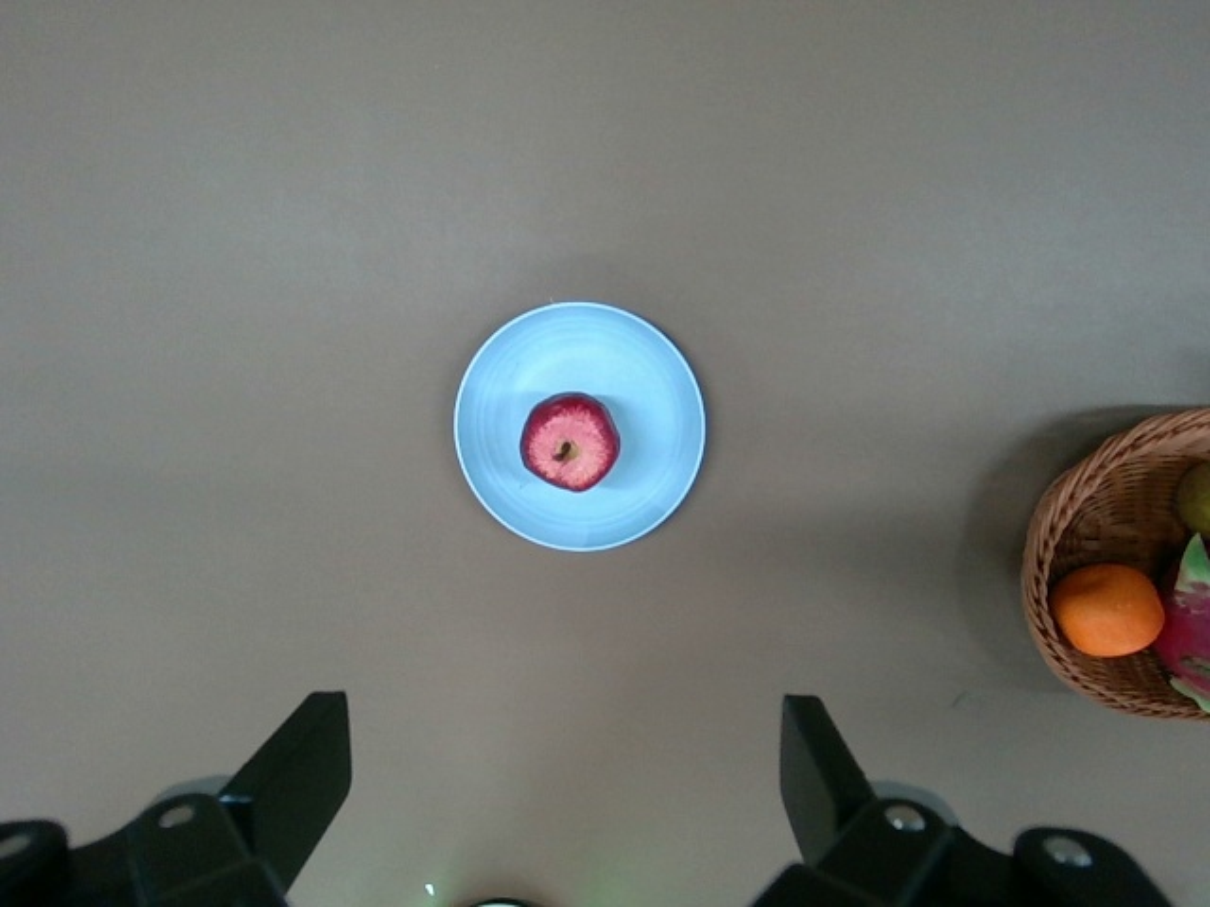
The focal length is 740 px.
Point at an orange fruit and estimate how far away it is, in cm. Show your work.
Position in the image: (1106, 605)
Edge pixels: (1096, 565), (1118, 655)
Size in the image = sqrt((1118 - 1096)^2 + (655 - 565)^2) = 93 px
True size: about 6.7 cm
Distance = focal length * true size / size in the image = 740 * 6.7 / 93 = 53.3 cm
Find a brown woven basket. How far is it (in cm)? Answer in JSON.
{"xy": [1106, 511], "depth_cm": 58.6}
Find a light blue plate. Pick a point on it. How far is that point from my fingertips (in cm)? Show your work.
Where the fingertips would meet: pixel (565, 738), depth: about 16.4 cm
Light blue plate: pixel (590, 348), depth: about 58.3 cm
Ahead = object depth - fingertip depth = 58.3 - 16.4 = 41.9 cm
Right of the fingertips: about -0.6 cm
Down from the fingertips: about -15.2 cm
Straight-line distance = sqrt(ahead^2 + right^2 + down^2) = sqrt(41.9^2 + (-0.6)^2 + (-15.2)^2) = 44.6 cm
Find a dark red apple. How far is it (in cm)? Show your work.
Position in the image: (570, 435)
Edge pixels: (528, 418), (616, 462)
Size in the image = sqrt((616 - 528)^2 + (462 - 418)^2) = 98 px
True size: about 7.1 cm
Distance = focal length * true size / size in the image = 740 * 7.1 / 98 = 53.6 cm
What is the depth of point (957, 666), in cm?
63.3
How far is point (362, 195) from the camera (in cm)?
57.5
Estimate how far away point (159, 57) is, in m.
0.561
